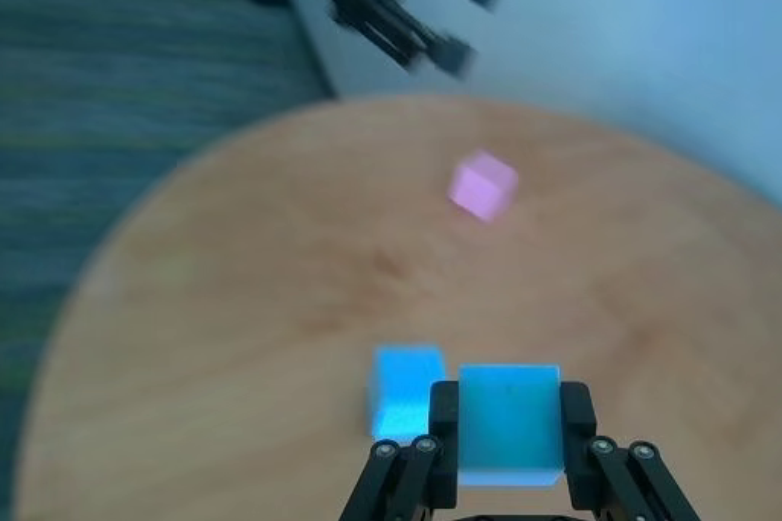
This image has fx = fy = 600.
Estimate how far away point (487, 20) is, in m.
1.036
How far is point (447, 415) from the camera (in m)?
0.152
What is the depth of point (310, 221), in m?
0.370
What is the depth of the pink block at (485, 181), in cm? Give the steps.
True size ≈ 4.2 cm
Endpoints: (468, 211), (498, 160)
Apparent size = sqrt((498 - 468)^2 + (211 - 160)^2) = 59 px
Distance = focal length * true size / apparent size = 600 * 4.2 / 59 = 42.7 cm
